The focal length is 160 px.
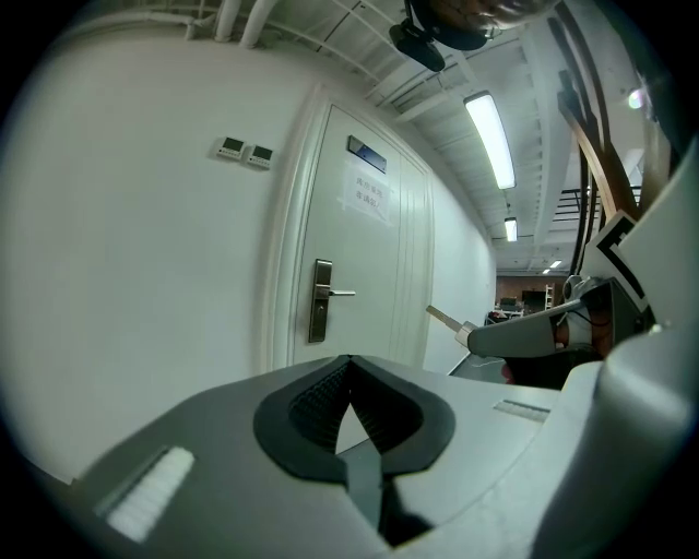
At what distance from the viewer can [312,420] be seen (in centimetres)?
6.6

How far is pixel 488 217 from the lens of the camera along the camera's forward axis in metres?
2.472

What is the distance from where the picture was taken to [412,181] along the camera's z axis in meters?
1.027

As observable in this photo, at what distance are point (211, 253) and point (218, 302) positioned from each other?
5.85 inches

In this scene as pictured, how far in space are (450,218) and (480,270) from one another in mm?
1533

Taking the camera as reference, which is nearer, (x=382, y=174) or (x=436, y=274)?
(x=382, y=174)

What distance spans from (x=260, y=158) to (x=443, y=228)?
4.835 ft

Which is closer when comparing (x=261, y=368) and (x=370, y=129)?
(x=261, y=368)

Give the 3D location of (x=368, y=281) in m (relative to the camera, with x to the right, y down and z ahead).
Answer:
(0.091, 0.019, 0.789)

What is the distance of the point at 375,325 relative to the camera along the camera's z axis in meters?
0.824

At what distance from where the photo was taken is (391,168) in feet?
2.926

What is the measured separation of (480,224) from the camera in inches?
96.61

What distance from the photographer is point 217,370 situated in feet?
1.323

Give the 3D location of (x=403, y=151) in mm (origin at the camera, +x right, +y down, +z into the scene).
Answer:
(381, -892, 970)

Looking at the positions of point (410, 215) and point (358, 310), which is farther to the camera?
point (410, 215)

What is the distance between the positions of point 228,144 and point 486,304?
4.255m

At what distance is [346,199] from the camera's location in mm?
699

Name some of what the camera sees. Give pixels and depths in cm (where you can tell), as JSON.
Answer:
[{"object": "lock plate", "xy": [320, 300], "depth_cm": 62.7}, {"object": "key", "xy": [442, 318]}]
